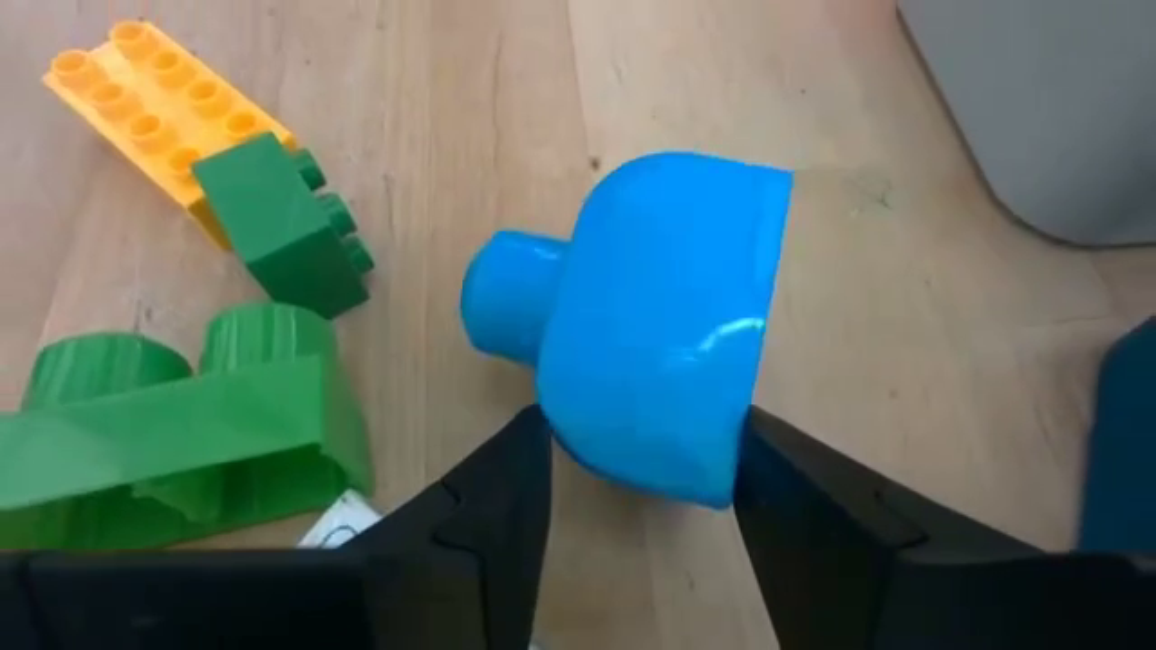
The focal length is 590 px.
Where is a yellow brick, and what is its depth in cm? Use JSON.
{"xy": [138, 87], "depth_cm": 15.1}
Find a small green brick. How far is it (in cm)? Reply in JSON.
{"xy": [291, 228], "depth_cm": 12.1}
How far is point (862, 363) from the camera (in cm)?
14.9
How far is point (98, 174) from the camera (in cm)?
16.2
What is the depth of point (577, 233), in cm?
10.5
